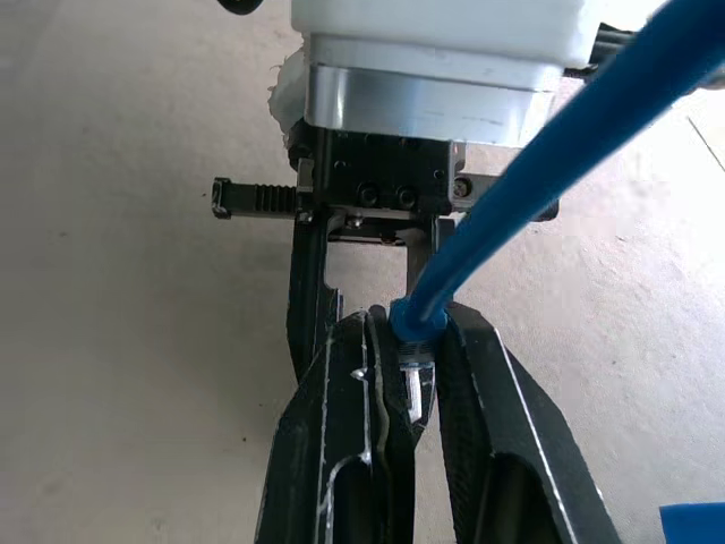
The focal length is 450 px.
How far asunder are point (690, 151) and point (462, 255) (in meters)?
0.256

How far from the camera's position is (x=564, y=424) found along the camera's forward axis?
62 millimetres

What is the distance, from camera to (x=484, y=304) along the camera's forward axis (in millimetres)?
173

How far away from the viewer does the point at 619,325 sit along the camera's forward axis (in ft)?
0.576

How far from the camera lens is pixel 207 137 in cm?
19.8

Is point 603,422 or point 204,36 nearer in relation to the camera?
point 603,422

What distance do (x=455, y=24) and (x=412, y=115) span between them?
16mm

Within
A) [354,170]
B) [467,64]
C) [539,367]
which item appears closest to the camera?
[467,64]

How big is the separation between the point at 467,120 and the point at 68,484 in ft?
0.463

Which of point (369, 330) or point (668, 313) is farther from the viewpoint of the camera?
point (668, 313)

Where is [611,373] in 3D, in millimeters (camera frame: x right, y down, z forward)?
(94, 38, 164)

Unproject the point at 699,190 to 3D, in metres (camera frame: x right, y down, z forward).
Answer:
(0.176, -0.041, 0.226)

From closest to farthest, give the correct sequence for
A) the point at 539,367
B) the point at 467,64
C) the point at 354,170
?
the point at 467,64 < the point at 354,170 < the point at 539,367

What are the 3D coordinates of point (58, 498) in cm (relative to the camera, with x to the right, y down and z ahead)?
(-8.3, 6.3, 12.3)

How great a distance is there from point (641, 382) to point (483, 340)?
128 mm

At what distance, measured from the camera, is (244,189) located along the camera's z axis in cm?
14.3

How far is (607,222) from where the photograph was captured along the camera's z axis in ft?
0.678

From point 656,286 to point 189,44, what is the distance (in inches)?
9.88

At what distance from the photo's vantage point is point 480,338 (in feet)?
0.238

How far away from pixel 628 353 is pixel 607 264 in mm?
42

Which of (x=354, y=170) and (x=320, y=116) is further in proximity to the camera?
(x=354, y=170)

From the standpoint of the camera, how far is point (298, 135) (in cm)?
12.9

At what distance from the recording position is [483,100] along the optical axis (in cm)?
7.7
